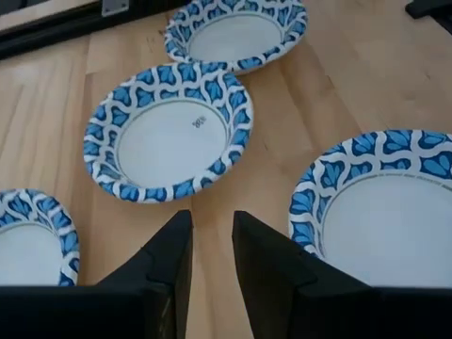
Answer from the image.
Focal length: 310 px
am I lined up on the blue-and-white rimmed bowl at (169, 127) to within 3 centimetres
No
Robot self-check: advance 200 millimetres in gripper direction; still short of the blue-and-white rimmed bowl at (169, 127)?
Yes
